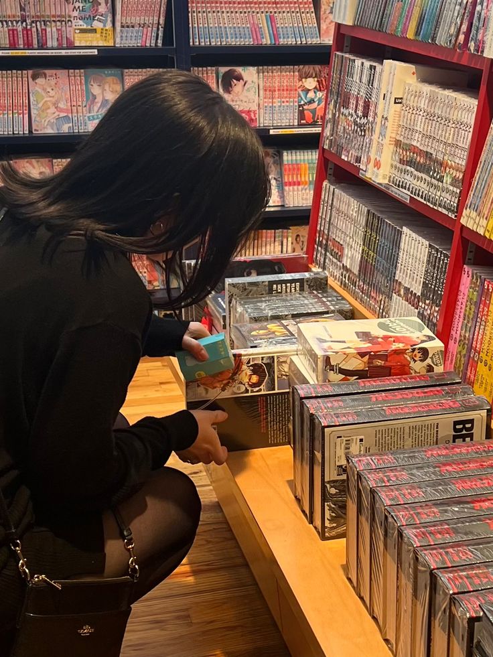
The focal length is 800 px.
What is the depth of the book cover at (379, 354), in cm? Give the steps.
Edges: (297, 353), (443, 345)
Physical size: about 30.7 cm
Apparent size = sqrt((443 - 297)^2 + (353 - 345)^2) = 146 px
Distance from the camera = focal length * physical size / apparent size = 800 * 30.7 / 146 = 168.2 cm
